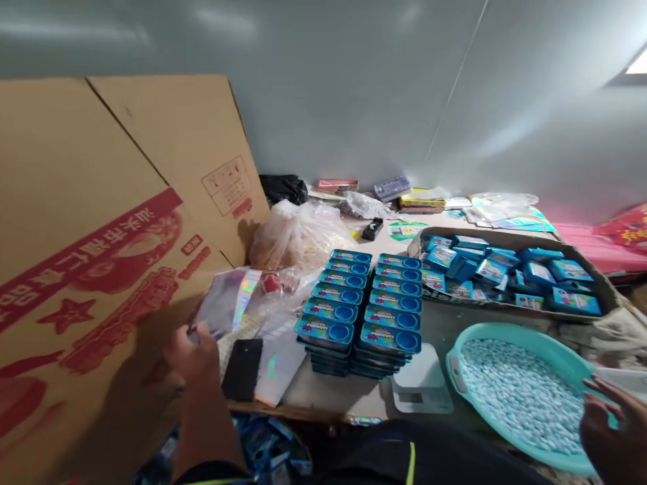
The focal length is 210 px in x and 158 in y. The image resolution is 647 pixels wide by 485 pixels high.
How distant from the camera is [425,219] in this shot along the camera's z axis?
1081 mm

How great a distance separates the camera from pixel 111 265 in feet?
1.267

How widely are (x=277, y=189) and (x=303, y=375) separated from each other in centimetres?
96.9

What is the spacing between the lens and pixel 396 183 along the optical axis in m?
1.088

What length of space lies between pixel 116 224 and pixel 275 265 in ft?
1.623

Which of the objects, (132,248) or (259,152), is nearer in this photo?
(132,248)

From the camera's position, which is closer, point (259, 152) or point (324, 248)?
point (324, 248)

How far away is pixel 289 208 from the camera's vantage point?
0.740 meters

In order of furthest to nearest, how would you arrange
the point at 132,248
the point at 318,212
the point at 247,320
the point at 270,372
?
1. the point at 318,212
2. the point at 247,320
3. the point at 270,372
4. the point at 132,248

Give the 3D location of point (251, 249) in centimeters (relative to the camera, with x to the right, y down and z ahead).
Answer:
(-28.3, 3.3, 86.4)

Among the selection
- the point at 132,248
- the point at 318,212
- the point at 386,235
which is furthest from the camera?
the point at 386,235

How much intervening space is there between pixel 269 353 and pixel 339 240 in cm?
54.3

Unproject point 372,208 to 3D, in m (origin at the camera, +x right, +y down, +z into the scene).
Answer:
(0.238, -0.219, 1.029)

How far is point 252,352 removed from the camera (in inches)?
24.35

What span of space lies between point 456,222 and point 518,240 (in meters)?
0.309

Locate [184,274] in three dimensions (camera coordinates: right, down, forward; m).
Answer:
(-0.345, 0.104, 0.554)

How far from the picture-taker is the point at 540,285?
668 millimetres

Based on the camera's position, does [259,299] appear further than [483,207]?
No

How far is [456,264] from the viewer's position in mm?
689

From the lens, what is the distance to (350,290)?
14.08 inches

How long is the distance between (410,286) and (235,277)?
0.431 meters

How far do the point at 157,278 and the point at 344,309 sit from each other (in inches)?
16.22

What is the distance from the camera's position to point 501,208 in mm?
1092
